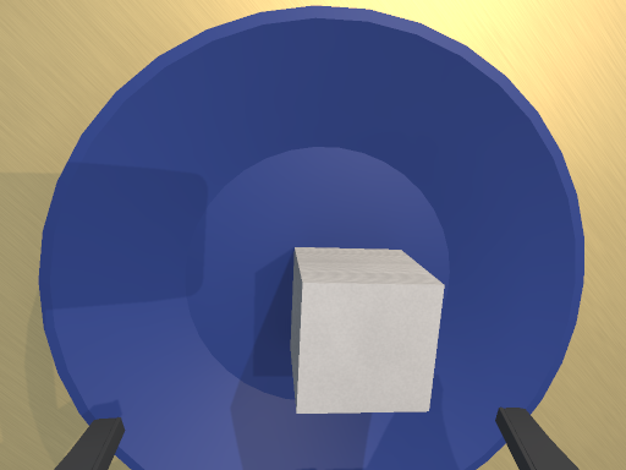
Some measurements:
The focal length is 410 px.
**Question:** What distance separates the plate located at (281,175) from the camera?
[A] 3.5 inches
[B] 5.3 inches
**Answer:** [B]

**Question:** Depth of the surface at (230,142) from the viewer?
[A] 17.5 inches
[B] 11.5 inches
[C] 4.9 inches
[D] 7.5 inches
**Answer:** [C]

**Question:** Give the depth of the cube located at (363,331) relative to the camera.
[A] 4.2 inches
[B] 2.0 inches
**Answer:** [A]

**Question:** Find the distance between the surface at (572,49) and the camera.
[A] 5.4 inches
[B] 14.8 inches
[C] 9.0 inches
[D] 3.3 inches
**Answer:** [A]

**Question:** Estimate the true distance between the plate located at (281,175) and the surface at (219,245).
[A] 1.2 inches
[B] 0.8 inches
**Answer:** [A]

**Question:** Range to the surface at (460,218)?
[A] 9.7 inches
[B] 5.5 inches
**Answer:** [B]

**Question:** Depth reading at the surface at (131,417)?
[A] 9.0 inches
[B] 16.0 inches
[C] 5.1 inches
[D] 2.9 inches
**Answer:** [C]

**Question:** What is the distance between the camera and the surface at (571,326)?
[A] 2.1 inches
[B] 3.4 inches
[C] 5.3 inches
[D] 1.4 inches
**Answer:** [C]

